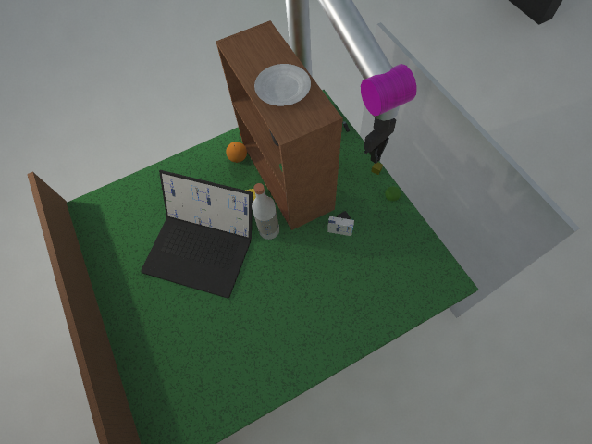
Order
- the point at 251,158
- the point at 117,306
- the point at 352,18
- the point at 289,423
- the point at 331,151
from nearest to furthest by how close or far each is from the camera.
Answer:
the point at 352,18
the point at 331,151
the point at 117,306
the point at 251,158
the point at 289,423

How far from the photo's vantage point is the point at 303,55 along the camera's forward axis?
55.70 inches

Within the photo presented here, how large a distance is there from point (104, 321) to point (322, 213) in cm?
83.7

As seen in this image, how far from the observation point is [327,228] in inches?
56.76

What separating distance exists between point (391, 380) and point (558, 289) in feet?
3.535

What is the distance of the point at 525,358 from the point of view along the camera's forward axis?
2.092 metres

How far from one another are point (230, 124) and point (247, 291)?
5.864ft

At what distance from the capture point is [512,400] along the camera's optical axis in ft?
6.590

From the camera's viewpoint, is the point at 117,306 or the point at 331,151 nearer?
the point at 331,151

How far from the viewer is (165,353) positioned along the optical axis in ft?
4.268

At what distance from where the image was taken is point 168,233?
4.855 feet

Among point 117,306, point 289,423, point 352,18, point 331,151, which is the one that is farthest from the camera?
point 289,423

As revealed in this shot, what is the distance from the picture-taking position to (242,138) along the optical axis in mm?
1605

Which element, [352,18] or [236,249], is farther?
[236,249]

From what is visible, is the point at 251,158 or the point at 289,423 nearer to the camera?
the point at 251,158

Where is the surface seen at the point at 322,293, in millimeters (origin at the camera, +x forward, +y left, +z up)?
(1366, -90, -244)

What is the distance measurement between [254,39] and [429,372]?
5.869 feet

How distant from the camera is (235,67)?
3.775 ft

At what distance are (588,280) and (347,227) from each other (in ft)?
5.674

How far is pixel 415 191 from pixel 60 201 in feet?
5.070

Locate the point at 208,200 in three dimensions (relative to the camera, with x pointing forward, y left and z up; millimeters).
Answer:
(1395, 303, 75)

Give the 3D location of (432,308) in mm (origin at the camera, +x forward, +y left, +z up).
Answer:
(1327, -450, -286)

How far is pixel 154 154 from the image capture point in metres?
2.783
